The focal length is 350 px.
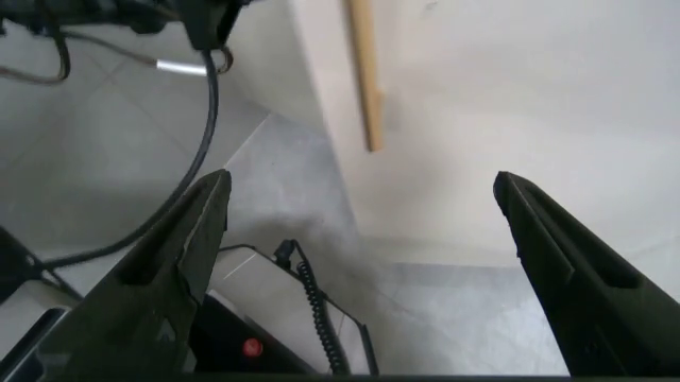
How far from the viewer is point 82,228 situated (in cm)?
71.5

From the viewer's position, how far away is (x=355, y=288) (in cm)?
79.8

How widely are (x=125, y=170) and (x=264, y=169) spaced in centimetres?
33.1

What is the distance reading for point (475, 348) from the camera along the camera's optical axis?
71.7 centimetres

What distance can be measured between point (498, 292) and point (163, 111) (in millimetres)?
812

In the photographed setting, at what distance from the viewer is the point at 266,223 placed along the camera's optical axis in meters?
0.889

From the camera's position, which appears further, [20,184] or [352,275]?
[352,275]

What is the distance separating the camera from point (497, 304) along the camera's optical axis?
29.39 inches

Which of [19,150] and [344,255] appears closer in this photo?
[19,150]

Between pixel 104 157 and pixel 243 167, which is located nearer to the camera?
pixel 104 157

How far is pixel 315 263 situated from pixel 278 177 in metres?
0.256

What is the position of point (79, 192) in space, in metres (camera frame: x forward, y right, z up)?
(0.672, -0.507, -0.006)

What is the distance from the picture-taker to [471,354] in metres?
0.713

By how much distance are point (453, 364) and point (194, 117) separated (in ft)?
2.529

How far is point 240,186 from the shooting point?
945 millimetres

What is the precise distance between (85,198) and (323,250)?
51.1 cm

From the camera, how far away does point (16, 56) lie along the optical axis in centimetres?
48.0

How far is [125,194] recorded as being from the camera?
2.510 ft

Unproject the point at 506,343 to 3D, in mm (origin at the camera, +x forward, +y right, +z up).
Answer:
(713, 346, -319)

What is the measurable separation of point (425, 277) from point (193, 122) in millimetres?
634

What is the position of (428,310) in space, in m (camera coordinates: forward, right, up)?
(0.758, 0.197, -0.265)
